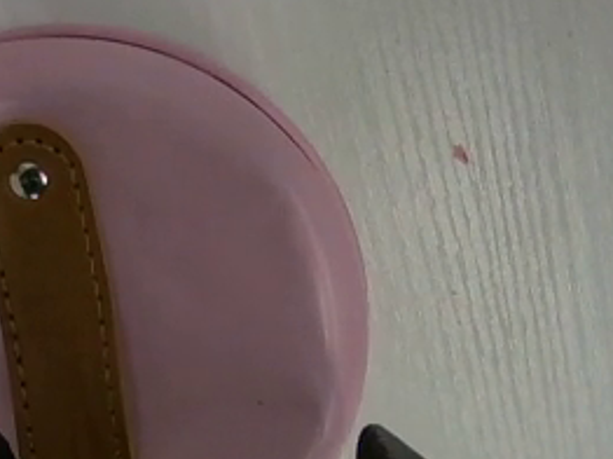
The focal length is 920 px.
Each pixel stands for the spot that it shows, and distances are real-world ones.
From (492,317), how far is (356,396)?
3.0 cm

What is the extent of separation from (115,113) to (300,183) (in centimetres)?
3.5

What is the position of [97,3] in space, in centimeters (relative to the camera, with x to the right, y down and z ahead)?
(-3.7, -4.0, 16.3)

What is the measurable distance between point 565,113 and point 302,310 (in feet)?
0.200

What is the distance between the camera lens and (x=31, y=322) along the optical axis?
0.144 metres

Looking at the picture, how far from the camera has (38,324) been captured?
144mm

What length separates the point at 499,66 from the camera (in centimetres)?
17.3

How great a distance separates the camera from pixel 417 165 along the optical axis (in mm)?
175

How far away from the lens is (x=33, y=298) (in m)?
0.144

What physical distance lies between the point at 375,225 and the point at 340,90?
26mm

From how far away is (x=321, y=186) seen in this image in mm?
171

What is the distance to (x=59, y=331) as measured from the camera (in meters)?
0.144

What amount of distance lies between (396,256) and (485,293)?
19mm

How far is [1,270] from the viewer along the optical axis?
14.4 cm

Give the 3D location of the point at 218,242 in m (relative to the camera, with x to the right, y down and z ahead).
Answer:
(-0.015, 0.002, 0.152)

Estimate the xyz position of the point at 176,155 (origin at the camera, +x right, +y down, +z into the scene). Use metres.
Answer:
(-0.021, -0.012, 0.149)

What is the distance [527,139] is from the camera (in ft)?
0.578
